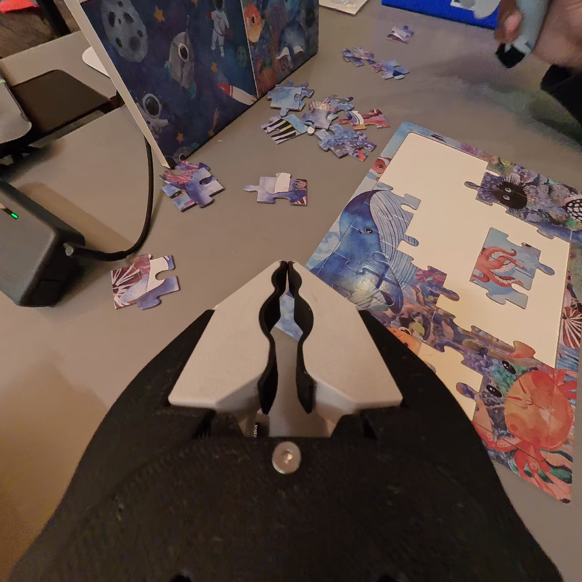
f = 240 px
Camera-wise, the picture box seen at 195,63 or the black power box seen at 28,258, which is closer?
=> That would be the black power box.
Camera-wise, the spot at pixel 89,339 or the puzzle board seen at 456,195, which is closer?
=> That would be the spot at pixel 89,339.
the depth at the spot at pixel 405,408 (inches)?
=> 2.5 inches from the camera.
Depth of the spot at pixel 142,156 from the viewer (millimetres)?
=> Around 249 millimetres.
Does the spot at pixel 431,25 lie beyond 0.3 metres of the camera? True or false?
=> true
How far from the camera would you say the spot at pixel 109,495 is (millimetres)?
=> The spot at pixel 109,495 sits about 47 millimetres away.
